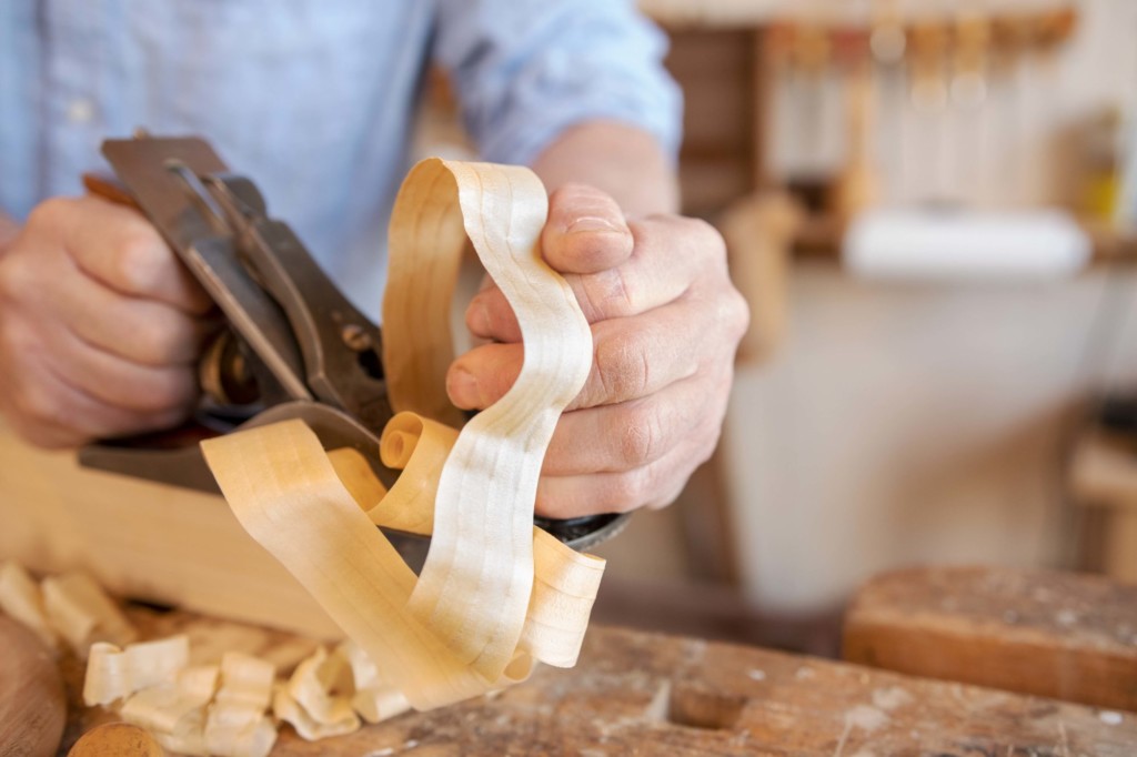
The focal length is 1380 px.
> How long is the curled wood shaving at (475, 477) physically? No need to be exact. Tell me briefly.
around 0.16 m
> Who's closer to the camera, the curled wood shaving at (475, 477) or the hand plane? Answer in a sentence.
The curled wood shaving is closer.
